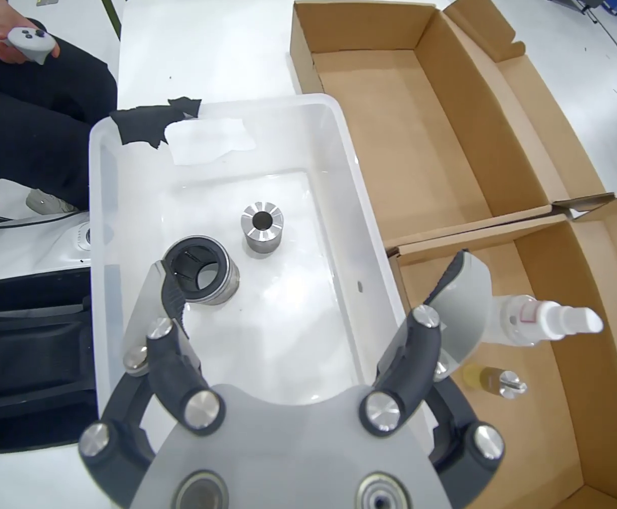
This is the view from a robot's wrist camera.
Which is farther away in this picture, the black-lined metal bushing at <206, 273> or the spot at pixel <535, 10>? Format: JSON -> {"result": "spot at pixel <535, 10>"}
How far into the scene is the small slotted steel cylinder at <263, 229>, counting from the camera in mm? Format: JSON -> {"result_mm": 220}
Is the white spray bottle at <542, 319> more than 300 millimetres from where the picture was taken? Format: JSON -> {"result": false}
